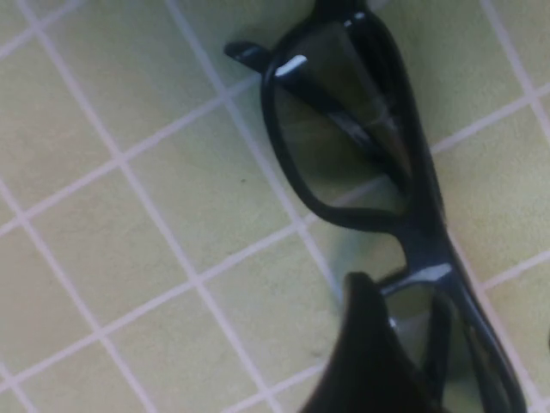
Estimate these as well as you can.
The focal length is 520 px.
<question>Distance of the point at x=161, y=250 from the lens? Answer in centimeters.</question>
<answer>18</answer>
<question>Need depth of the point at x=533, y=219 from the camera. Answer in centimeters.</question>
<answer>18</answer>
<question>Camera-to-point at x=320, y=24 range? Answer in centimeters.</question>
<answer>16</answer>
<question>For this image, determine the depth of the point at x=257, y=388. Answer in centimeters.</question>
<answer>19</answer>
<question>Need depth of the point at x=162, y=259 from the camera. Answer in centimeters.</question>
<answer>18</answer>
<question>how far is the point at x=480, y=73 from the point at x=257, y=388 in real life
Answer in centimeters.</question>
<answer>13</answer>
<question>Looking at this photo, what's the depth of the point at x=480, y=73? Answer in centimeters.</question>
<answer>17</answer>
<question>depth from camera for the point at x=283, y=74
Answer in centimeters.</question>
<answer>17</answer>
